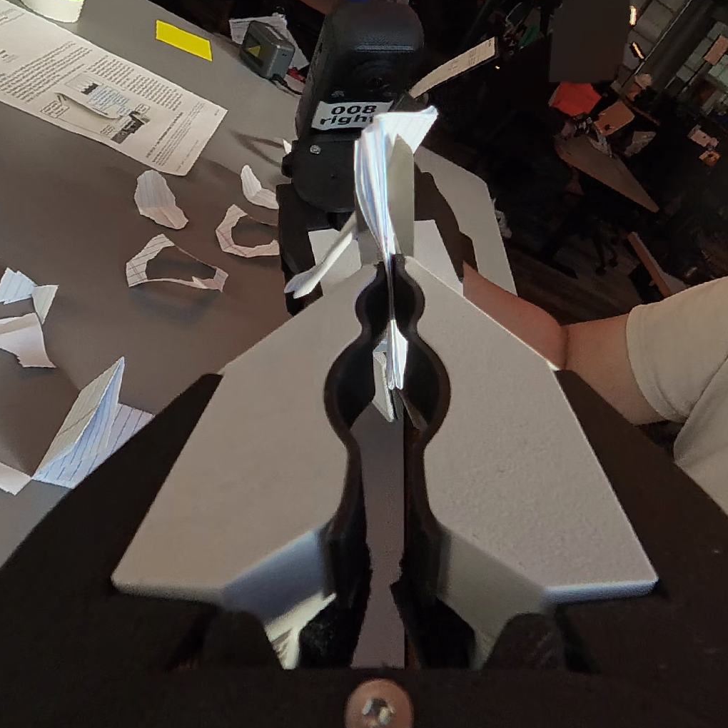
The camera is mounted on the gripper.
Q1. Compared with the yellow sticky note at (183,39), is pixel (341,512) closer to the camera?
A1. yes

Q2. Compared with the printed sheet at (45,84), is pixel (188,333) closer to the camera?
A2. yes

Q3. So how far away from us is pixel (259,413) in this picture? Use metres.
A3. It's roughly 0.090 m from the lens.

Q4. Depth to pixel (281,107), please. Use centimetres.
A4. Around 83.2 cm.

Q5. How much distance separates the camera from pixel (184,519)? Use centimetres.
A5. Close to 7.5 cm.

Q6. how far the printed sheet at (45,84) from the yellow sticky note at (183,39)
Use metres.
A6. It's about 0.324 m.

